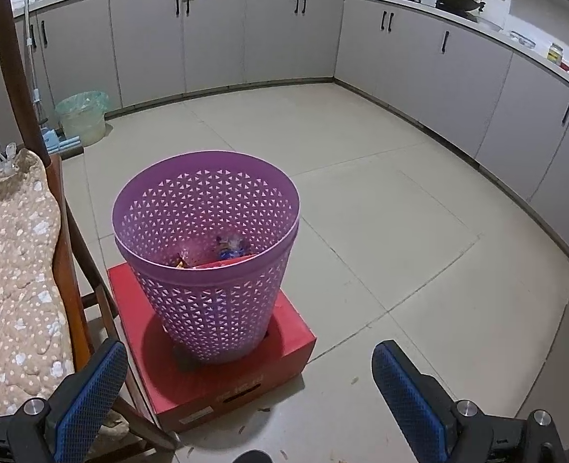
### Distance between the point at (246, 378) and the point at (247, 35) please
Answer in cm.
177.0 centimetres

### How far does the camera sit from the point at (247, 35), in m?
1.542 metres

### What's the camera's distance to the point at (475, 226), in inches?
42.5 inches

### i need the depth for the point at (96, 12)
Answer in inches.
38.4 inches

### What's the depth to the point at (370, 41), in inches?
66.8 inches

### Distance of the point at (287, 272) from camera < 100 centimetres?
yes

